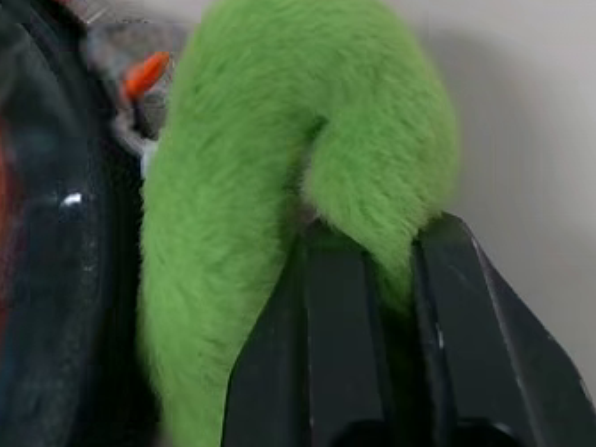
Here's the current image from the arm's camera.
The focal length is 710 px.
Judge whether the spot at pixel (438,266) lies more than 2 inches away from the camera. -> Yes
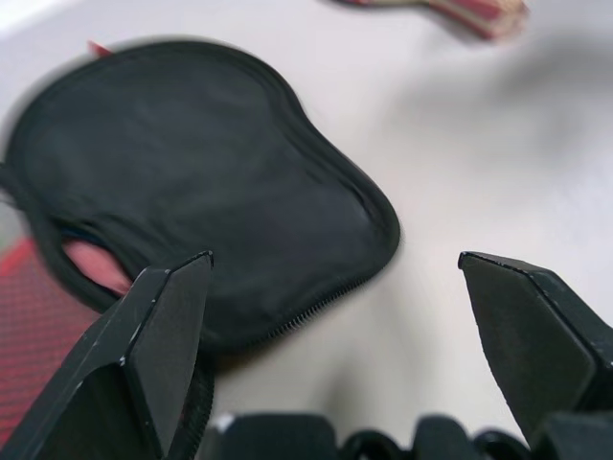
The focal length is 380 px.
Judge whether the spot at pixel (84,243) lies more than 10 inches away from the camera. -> No
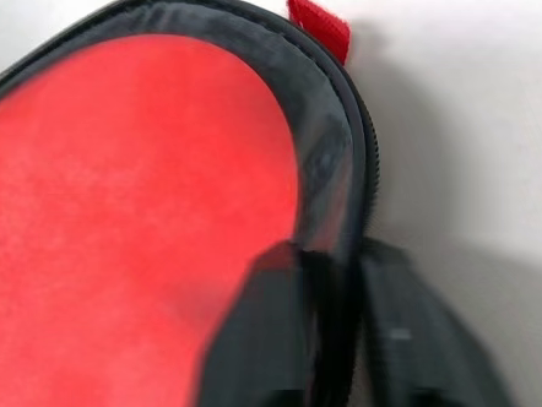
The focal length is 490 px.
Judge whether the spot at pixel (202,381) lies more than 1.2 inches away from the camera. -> Yes
